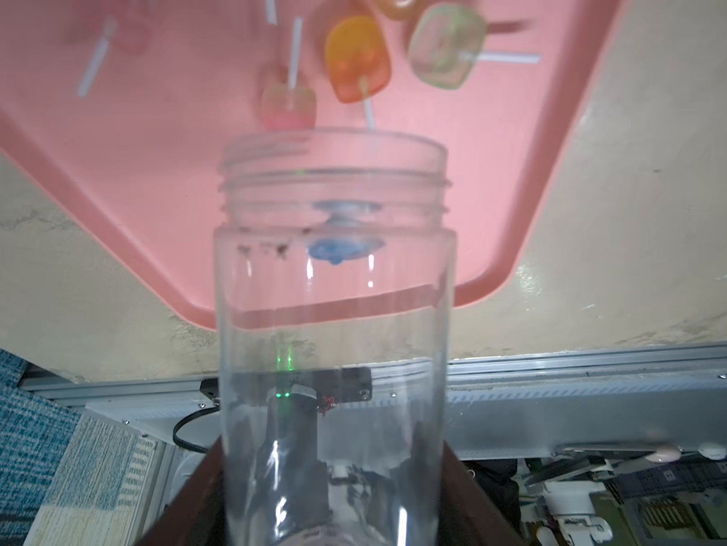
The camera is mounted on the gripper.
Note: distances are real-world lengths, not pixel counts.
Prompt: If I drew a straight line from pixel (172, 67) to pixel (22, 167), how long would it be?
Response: 8.2 cm

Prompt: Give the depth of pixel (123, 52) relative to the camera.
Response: 9.2 cm

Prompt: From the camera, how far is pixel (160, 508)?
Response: 50.5 cm

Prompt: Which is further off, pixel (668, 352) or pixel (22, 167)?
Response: Pixel (668, 352)

